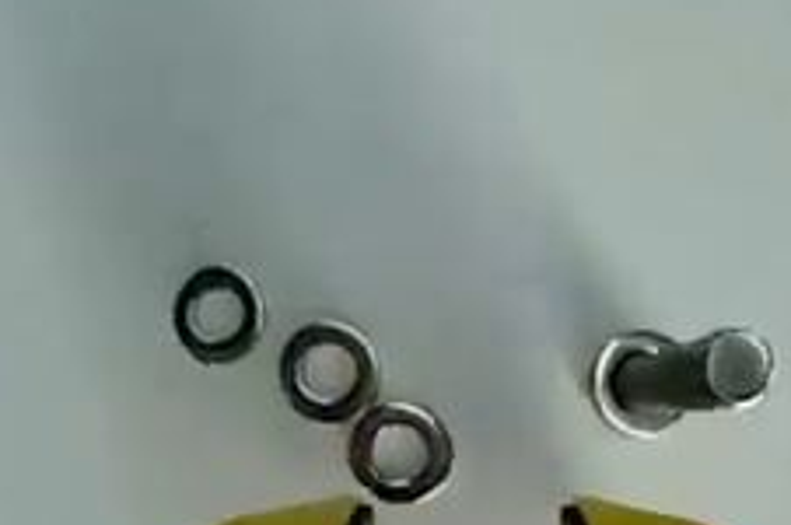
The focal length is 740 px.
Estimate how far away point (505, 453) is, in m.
0.131
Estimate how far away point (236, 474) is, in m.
0.131
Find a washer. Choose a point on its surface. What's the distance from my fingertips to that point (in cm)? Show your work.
Where the fingertips would meet: pixel (495, 482), depth ≈ 12.8 cm
Washer: pixel (211, 281), depth ≈ 14.2 cm
Ahead = object depth − fingertip depth = 14.2 − 12.8 = 1.4 cm
Right of the fingertips ≈ -5.5 cm
Down from the fingertips ≈ -3.5 cm
Distance = √(ahead² + right² + down²) = √(1.4² + (-5.5)² + (-3.5)²) = 6.7 cm
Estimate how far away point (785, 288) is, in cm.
13.7
